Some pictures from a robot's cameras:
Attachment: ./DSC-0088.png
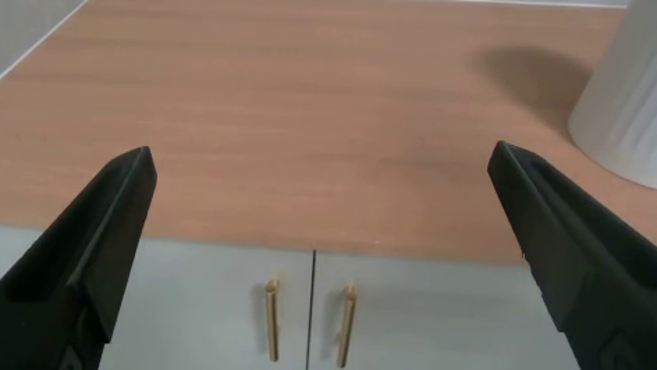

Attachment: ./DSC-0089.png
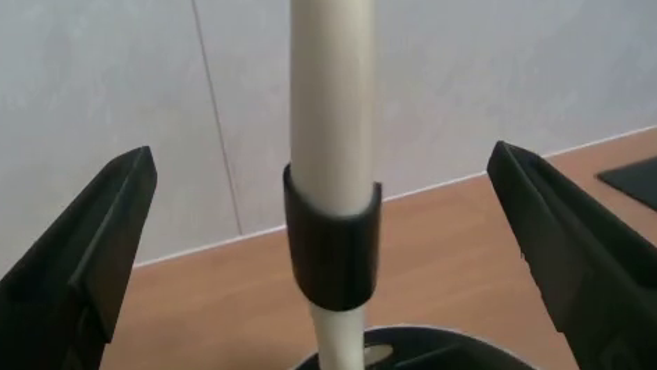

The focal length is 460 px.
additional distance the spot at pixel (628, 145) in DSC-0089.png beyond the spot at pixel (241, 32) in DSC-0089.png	281mm
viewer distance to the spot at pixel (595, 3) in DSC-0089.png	616mm
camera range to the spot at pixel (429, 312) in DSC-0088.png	487mm
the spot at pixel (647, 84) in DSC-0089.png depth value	733mm
